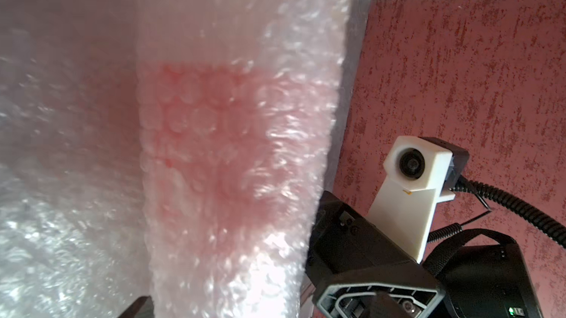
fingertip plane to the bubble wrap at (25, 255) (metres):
0.022
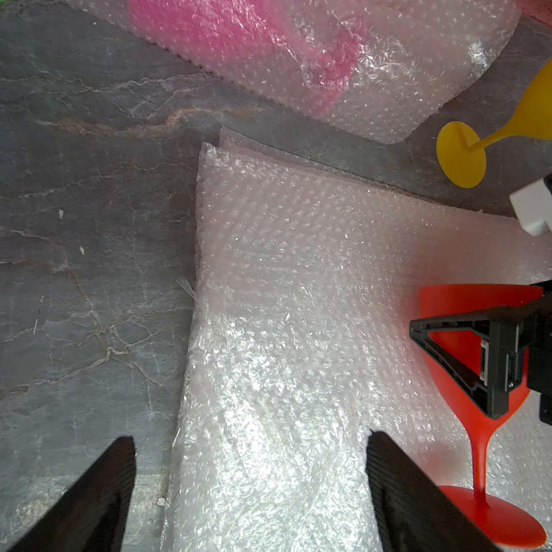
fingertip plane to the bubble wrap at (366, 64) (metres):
0.210
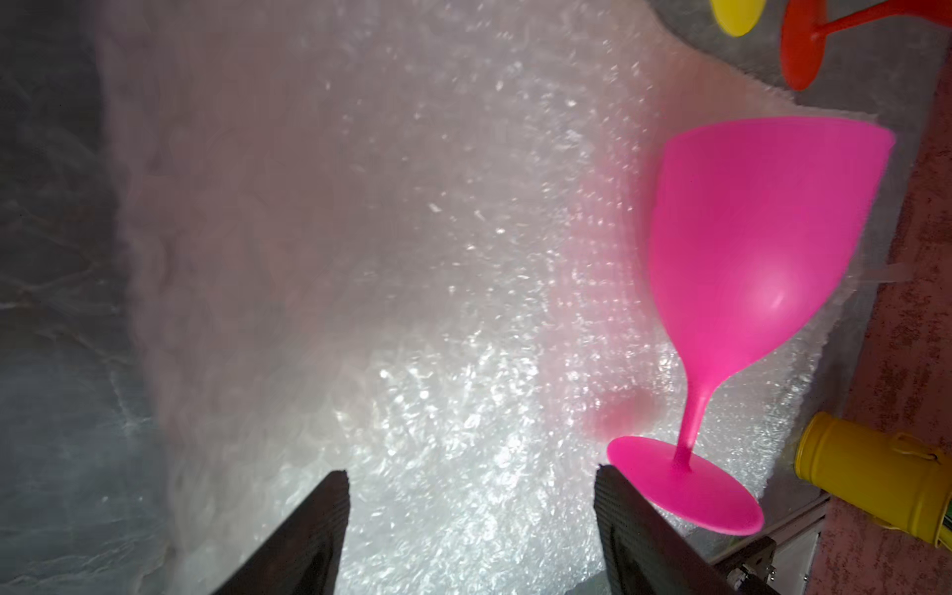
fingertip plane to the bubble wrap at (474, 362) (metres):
0.059
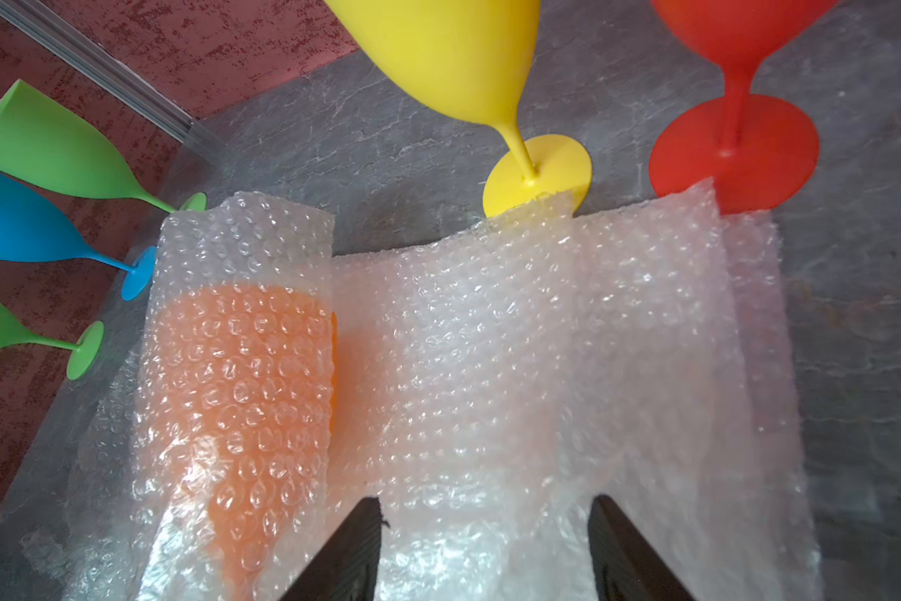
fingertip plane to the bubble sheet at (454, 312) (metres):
0.123
